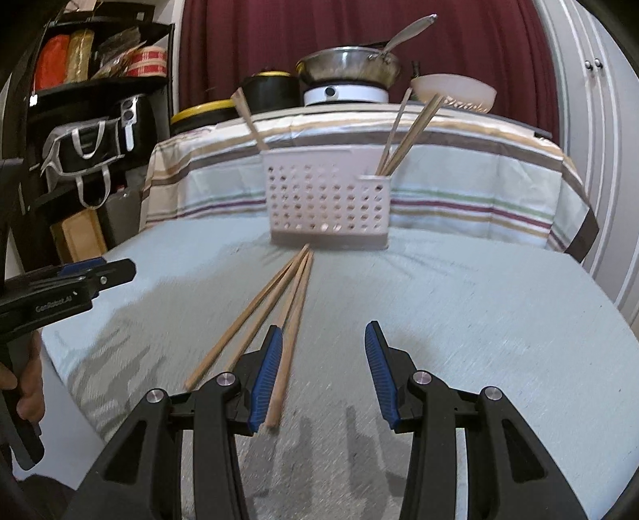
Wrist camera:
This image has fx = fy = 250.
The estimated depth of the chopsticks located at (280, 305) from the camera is 25.0 centimeters.
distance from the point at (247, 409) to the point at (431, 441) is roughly 5.5 centimeters
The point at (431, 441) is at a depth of 4.7 centimeters.
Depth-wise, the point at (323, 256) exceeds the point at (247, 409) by 27.6 centimeters.
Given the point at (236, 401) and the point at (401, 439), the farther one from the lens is the point at (401, 439).
